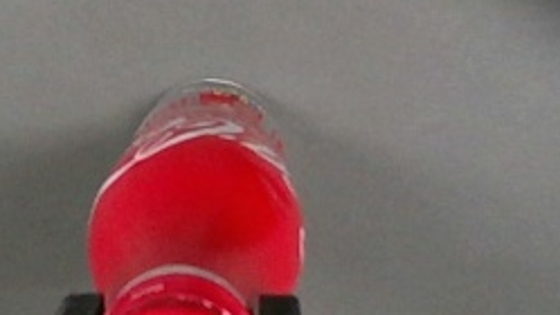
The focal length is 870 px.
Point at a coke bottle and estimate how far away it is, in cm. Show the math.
Pixel: (196, 223)
Edge pixels: (92, 277), (295, 280)
Span in the image = √((295 - 92)² + (280 - 277)²) = 203 px
Real span ≈ 4.6 cm
Depth = focal length × real span / span in the image = 870 × 4.6 / 203 = 19.7 cm
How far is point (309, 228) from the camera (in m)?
0.319
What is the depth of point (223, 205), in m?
0.192
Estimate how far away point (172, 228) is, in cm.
18.2
